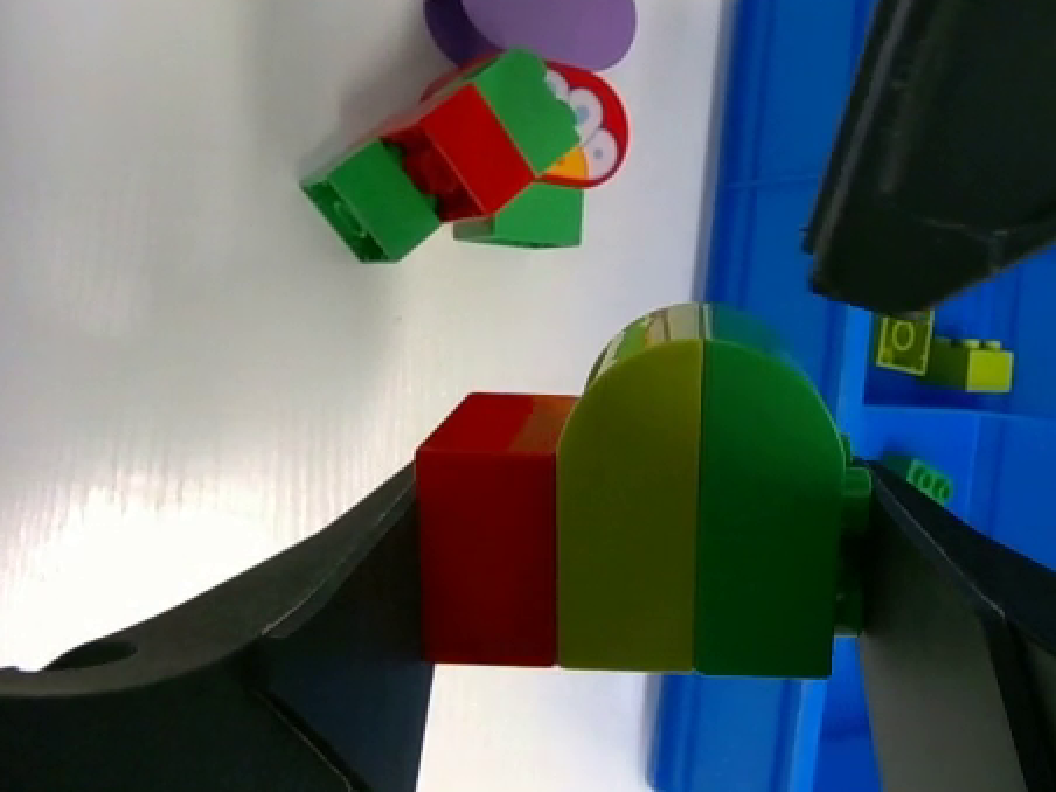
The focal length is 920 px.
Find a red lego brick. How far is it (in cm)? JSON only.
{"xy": [487, 468], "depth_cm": 12.3}
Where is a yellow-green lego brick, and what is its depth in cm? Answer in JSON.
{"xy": [631, 438], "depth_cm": 12.0}
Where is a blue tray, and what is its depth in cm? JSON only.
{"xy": [772, 765], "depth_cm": 31.5}
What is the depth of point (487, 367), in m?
0.319
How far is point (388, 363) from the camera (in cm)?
29.9
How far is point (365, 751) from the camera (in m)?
0.101
